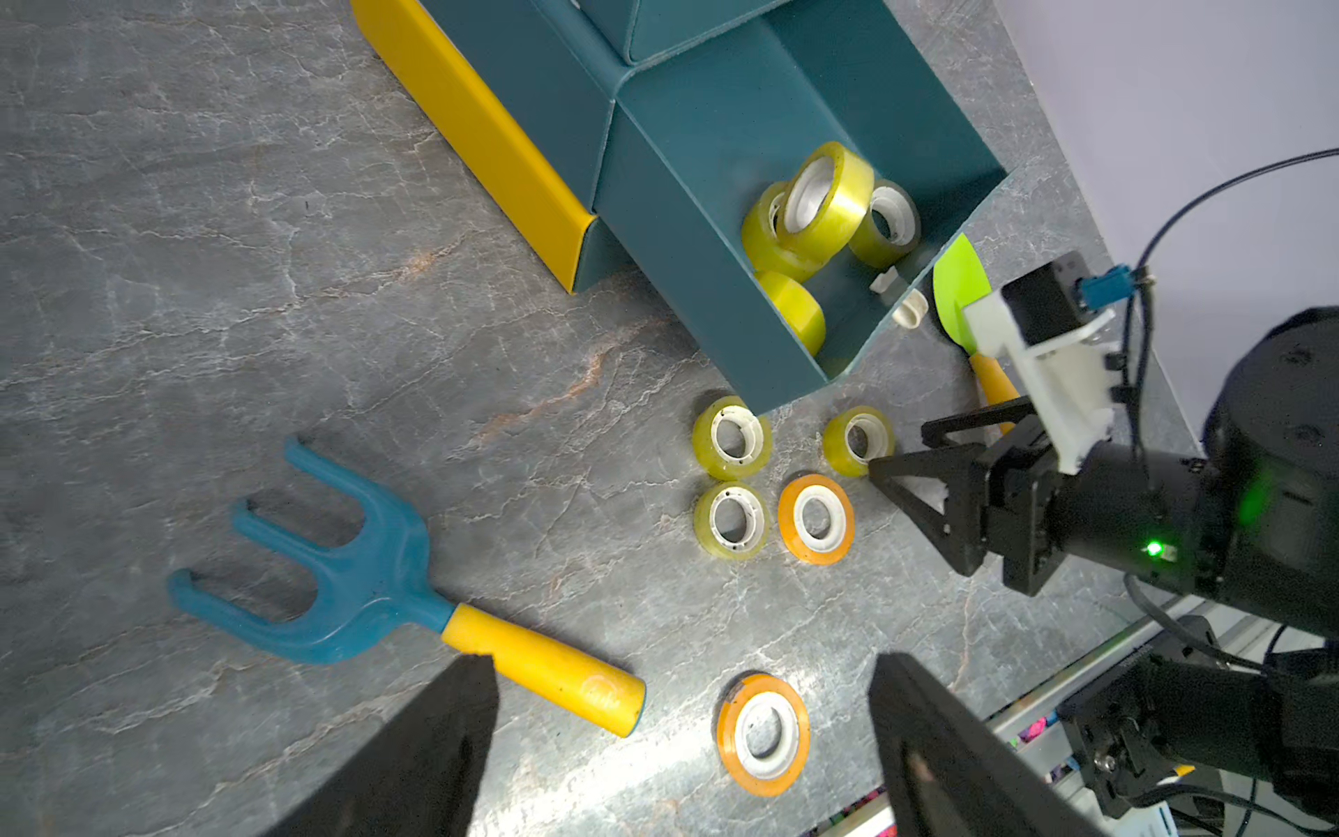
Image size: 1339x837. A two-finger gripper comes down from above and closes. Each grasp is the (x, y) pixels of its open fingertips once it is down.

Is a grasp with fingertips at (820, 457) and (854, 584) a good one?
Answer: No

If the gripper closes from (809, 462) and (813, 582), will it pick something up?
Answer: Yes

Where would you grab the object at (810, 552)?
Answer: [[804, 460], [826, 583]]

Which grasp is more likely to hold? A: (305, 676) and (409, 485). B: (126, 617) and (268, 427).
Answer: A

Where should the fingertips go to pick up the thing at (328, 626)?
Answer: [[420, 654], [467, 574]]

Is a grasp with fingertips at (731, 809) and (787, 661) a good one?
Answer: Yes

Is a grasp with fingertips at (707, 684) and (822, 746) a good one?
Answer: Yes

